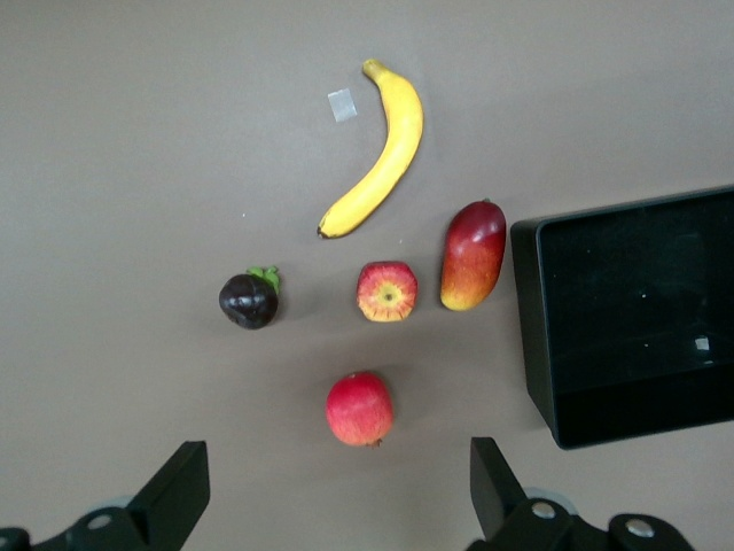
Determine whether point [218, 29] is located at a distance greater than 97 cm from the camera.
no

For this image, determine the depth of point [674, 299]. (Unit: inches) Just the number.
20.7

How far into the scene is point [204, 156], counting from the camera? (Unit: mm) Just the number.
480

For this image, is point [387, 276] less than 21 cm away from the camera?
no

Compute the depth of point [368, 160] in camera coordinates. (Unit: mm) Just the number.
485

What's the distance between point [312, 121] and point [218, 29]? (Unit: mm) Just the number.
131

